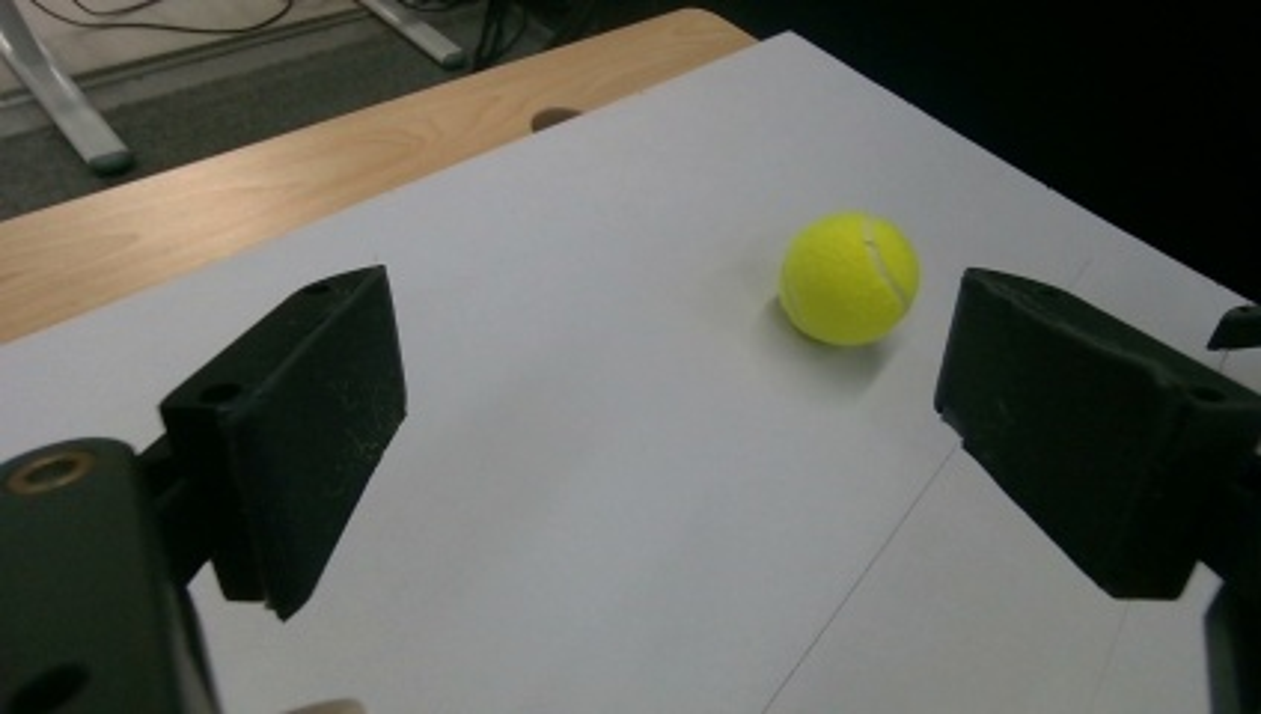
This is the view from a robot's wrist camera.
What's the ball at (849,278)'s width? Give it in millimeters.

65

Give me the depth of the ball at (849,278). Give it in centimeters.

29.6

